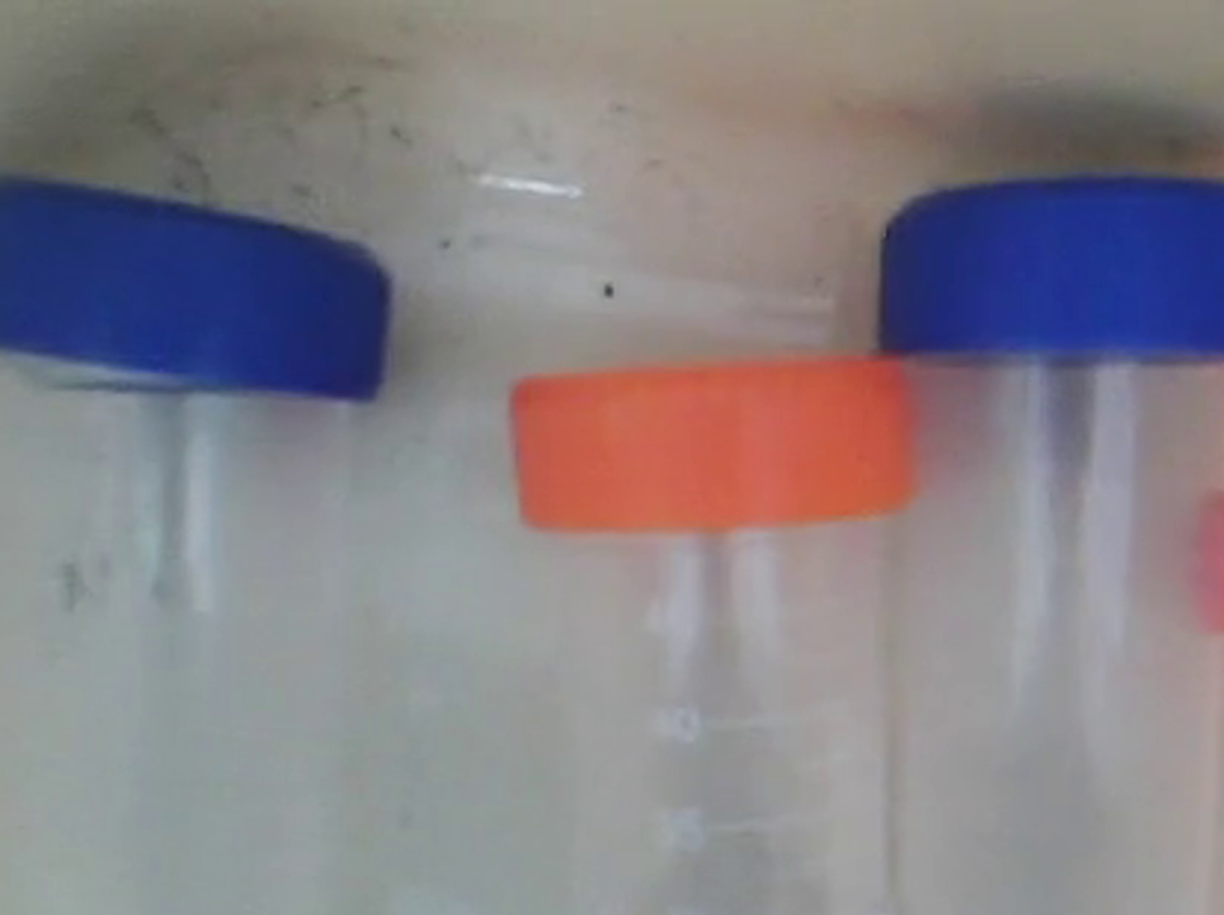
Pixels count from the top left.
**In a photo editor, should I drag the blue-capped tube at (1083, 265) left or right to bring it horizontally closer to the orange-capped tube at (715, 448)?**
left

**Counting objects from the left edge of the photo, would the blue-capped tube at (1083, 265) be counted before the orange-capped tube at (715, 448)?**
no

**If the picture loses rows of pixels from its bottom, does the orange-capped tube at (715, 448) outlast the blue-capped tube at (1083, 265)?**
no

